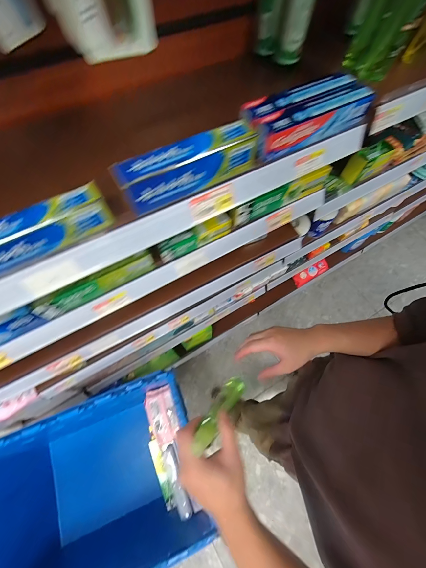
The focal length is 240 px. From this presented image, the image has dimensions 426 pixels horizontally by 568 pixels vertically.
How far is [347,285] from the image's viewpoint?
1.741 metres

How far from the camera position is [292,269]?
1.170 m

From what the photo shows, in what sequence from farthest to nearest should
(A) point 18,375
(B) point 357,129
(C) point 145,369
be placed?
(C) point 145,369, (A) point 18,375, (B) point 357,129

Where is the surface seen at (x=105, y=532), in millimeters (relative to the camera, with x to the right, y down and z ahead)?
(-378, 876, 827)

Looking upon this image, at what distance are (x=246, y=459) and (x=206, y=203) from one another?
1497 millimetres

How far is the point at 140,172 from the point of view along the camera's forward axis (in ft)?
0.938

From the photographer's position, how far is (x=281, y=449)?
548mm

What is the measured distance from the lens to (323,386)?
477mm

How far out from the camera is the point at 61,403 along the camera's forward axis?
929mm

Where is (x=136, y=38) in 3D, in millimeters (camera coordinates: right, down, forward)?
(-80, -257, 252)

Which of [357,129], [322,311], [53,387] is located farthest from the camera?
[322,311]

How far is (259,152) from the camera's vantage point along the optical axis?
359mm

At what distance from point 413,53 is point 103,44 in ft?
1.789

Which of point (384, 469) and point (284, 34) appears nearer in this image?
point (384, 469)

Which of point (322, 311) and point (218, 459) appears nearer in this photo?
point (218, 459)

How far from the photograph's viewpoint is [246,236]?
519 millimetres

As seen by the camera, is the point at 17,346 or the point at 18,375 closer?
the point at 17,346

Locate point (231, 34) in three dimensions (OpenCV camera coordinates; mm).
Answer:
(38, -483, 464)

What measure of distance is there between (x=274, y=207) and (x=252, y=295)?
701 millimetres

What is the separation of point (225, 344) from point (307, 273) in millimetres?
718

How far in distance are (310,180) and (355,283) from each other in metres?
1.620

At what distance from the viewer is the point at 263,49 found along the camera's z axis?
457mm

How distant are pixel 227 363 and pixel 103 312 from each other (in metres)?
1.241
